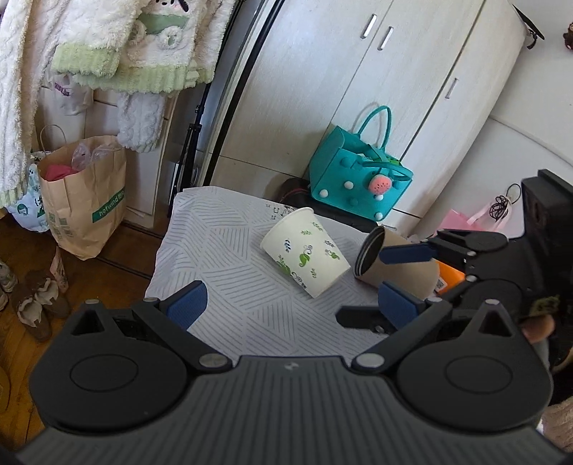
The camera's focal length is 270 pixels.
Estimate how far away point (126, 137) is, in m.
0.692
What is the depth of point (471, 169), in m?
1.025
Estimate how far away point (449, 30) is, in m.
0.659
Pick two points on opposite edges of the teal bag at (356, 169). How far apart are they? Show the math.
True span ≈ 32.6 cm
Endpoints: (342, 128), (374, 220)
Span in pixels = √((374 − 342)² + (220 − 128)²) = 97 px
